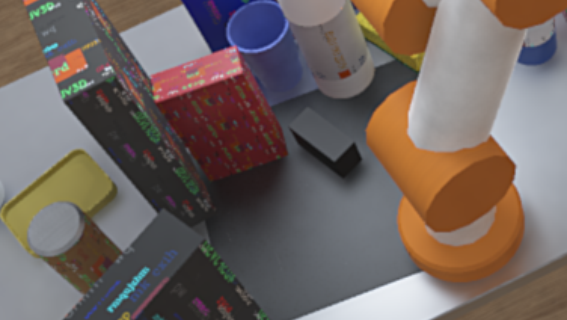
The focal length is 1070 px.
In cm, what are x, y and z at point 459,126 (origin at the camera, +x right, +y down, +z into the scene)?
(16.0, -3.1, 96.6)

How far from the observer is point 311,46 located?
1232 mm

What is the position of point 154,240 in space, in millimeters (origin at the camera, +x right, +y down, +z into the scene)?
(-120, 76, 1031)

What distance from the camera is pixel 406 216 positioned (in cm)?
117.4

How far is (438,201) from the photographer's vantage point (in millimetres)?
998

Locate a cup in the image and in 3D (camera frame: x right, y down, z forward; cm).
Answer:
[261, 32], at (-2.7, -15.9, 133.8)

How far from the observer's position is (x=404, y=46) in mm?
960

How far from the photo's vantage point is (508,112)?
1.245m

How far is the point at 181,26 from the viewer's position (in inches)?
57.35

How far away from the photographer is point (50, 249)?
118.2 cm

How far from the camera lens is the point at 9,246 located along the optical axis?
135.4 cm

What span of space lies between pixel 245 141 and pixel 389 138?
10.54 inches
